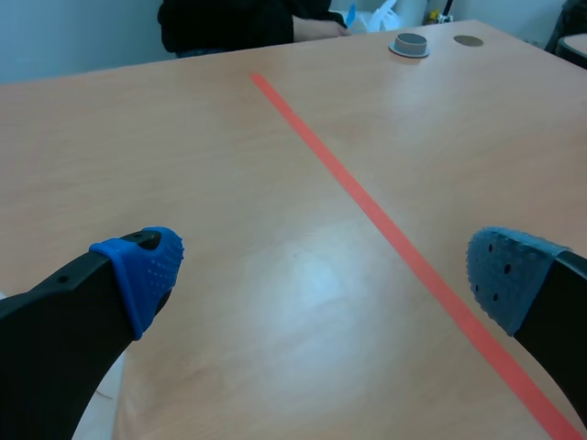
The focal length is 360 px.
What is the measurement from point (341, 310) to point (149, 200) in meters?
0.221

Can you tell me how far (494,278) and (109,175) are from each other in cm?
39.4

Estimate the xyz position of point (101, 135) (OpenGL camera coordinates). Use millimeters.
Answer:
(-236, 111, -432)

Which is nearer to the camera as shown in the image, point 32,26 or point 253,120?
point 253,120

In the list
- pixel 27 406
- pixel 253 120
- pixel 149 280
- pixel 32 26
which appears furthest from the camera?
pixel 32 26

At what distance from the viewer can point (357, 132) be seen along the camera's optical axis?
1.514 feet

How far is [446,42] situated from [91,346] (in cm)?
76.5

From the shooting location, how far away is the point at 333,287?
31.0 centimetres

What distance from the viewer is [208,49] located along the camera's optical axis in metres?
0.852

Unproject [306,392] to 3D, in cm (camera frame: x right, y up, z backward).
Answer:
(0.7, -11.7, -25.3)

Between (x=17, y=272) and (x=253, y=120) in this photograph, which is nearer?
(x=17, y=272)

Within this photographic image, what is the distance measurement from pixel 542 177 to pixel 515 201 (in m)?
0.065

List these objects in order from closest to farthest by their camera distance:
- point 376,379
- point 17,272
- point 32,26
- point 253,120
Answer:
point 376,379 < point 17,272 < point 253,120 < point 32,26

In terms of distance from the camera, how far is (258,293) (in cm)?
30.3

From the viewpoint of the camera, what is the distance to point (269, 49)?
609 mm

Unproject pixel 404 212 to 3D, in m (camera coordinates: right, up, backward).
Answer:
(0.112, 0.015, -0.372)

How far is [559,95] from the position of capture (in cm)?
55.1

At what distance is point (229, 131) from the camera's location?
45.0 cm

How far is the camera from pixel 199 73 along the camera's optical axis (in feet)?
1.780

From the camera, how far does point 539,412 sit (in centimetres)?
25.2

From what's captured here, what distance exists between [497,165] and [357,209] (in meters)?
0.196

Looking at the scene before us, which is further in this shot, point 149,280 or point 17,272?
point 17,272

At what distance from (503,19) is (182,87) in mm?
1376
